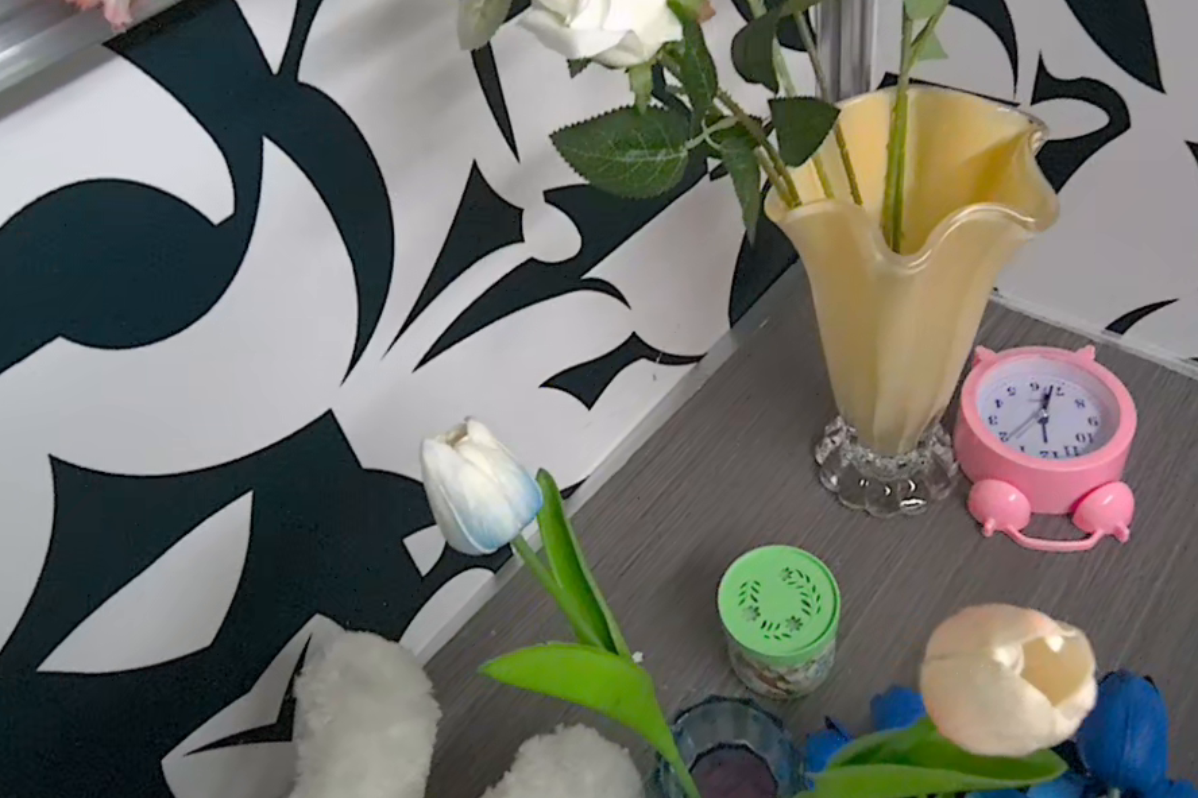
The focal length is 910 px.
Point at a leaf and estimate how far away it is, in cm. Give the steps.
Pixel: (626, 147)
Opposite edges: (561, 150), (685, 155)
Span in the image = sqrt((685 - 561)^2 + (155 - 150)^2) = 124 px
Physical span ≈ 5.0 cm
Distance = focal length * physical span / span in the image = 910 * 5.0 / 124 = 36.7 cm
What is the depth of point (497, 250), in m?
0.541
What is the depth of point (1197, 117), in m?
0.594
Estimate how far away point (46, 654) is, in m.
0.414
